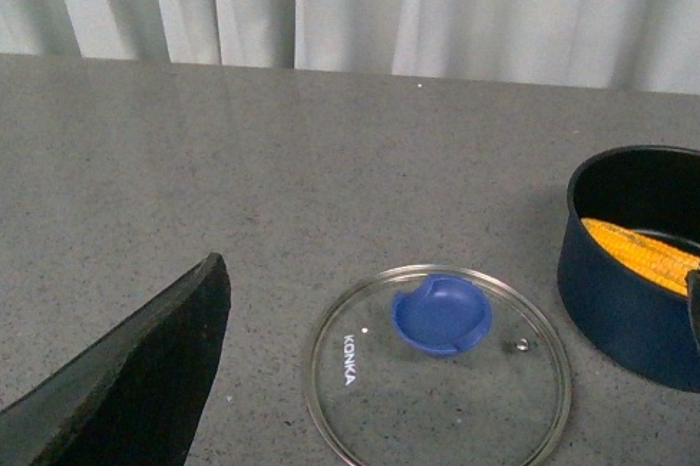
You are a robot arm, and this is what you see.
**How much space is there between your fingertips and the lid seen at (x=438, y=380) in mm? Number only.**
276

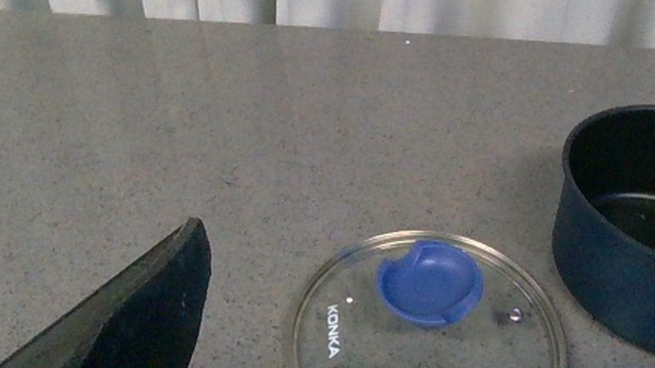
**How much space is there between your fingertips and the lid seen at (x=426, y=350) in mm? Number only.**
277

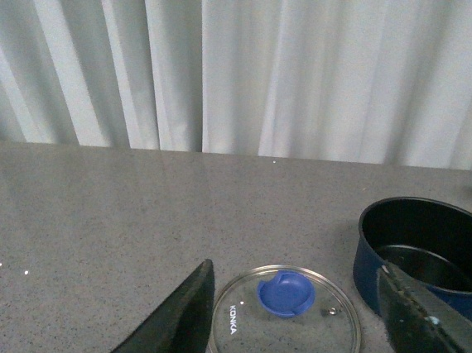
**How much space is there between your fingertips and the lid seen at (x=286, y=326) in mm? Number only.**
283

